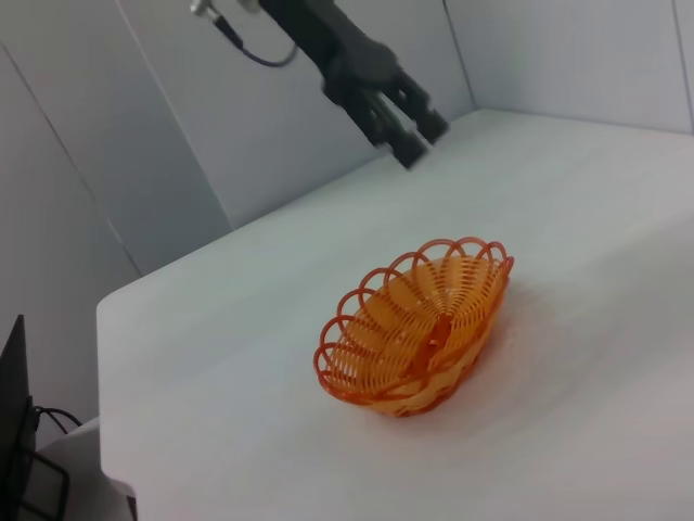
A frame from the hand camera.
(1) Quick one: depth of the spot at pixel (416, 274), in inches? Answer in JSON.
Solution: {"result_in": 21.0}
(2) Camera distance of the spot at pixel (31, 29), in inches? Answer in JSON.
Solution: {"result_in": 43.0}
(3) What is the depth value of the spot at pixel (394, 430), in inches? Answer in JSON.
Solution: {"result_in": 17.3}
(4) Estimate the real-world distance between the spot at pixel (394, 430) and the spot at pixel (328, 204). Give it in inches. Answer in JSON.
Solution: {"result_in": 20.5}
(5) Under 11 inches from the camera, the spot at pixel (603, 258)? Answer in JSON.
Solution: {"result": false}
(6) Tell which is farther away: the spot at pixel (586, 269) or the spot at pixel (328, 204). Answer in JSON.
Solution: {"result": "spot at pixel (328, 204)"}
